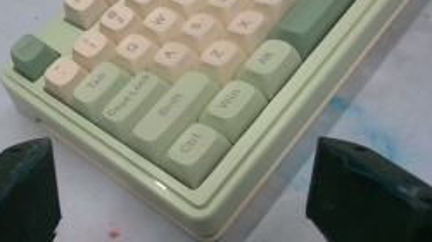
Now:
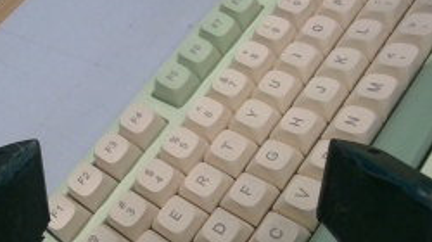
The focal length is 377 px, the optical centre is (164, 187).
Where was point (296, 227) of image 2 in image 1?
out of view
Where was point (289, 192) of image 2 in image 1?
out of view
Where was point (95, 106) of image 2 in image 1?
out of view
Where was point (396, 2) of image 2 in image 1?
out of view
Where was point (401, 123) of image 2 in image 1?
out of view
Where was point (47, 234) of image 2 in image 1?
[69, 24]
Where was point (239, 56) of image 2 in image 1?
out of view
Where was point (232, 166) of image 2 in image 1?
out of view
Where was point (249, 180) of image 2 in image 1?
out of view
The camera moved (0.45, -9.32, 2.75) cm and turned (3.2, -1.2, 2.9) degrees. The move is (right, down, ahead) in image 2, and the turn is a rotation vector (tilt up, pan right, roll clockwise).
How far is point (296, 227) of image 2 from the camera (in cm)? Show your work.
In image 1: out of view, so can't triangulate
Estimated depth ~ 13.5 cm
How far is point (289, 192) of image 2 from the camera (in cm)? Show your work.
In image 1: out of view, so can't triangulate
Estimated depth ~ 14.3 cm
